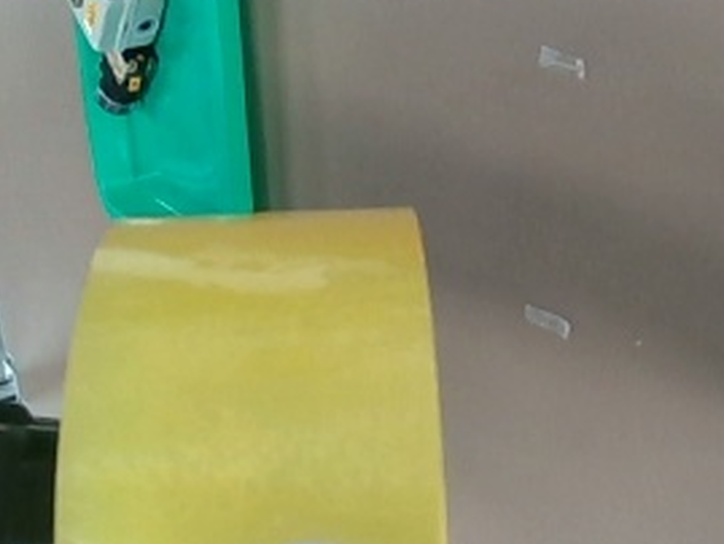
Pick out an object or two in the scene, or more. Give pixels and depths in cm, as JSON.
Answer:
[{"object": "tape", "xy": [262, 510], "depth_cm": 13.0}]

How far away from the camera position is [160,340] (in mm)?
141

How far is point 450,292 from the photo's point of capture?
0.588 metres

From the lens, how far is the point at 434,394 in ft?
0.442

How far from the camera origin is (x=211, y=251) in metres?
0.157

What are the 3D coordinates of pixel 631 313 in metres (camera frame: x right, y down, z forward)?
(0.122, 0.020, 0.474)

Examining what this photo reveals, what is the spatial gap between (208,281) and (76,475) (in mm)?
34

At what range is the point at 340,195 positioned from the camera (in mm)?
663

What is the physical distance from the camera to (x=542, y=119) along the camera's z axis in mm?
494

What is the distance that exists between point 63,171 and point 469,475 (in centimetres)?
68.7

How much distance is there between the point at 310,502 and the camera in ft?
0.427

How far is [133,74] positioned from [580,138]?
467 millimetres

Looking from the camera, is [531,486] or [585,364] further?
[531,486]

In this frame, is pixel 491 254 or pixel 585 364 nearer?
pixel 585 364

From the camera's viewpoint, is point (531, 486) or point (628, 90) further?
point (531, 486)

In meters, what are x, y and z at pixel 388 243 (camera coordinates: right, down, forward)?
(0.004, -0.004, 0.158)

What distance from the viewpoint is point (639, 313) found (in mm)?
471

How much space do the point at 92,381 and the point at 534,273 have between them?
15.93 inches
